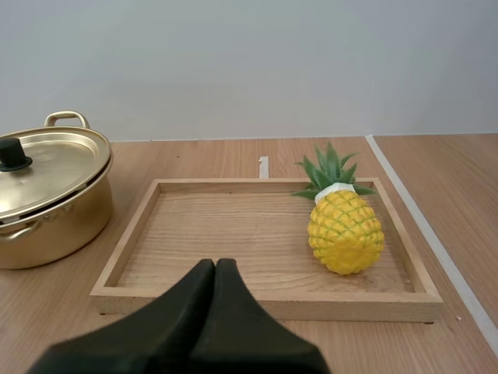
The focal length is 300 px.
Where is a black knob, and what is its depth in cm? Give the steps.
Pixel: (12, 157)
Edges: (16, 138), (16, 170)
Apparent size = 170 − 138 = 32 px
Real size ≈ 3.0 cm
Depth = focal length × real size ÷ apparent size = 300 × 3.0 ÷ 32 = 28.1 cm
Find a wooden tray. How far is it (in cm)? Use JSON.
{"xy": [187, 221], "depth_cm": 32.1}
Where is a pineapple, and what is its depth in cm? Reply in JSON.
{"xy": [345, 231], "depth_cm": 22.2}
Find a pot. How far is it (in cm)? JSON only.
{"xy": [56, 199], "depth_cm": 25.0}
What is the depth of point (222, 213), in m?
0.329
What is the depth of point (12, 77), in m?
0.448
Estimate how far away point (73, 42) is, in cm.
41.4
